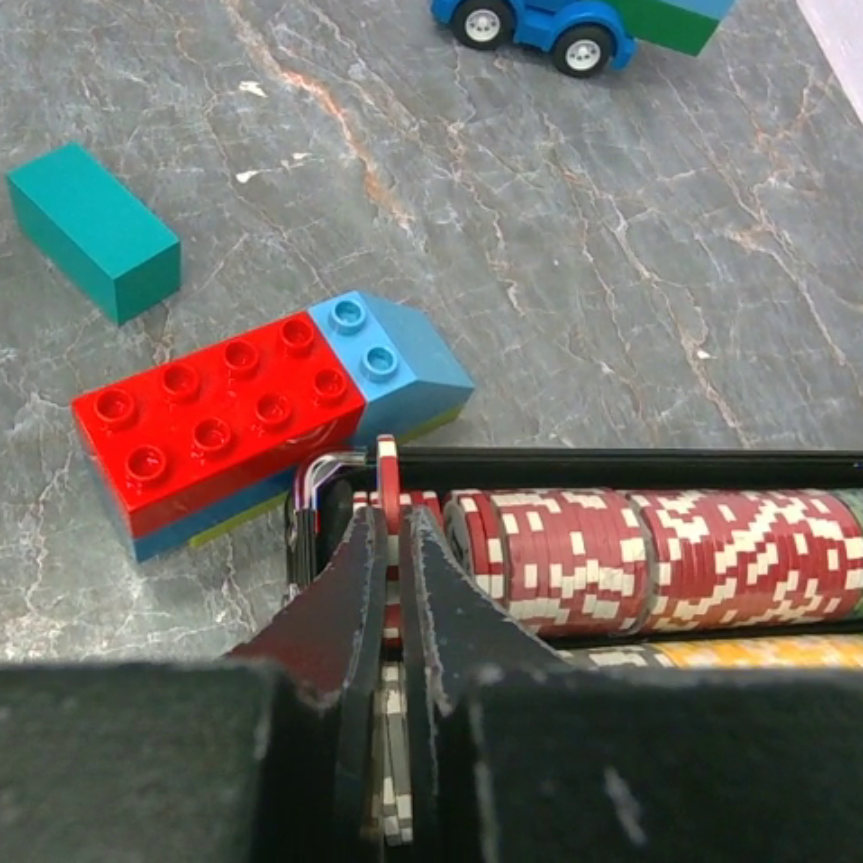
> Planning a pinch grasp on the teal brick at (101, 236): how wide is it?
33 millimetres
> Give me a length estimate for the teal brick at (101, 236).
55 millimetres
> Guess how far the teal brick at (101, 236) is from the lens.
229 millimetres
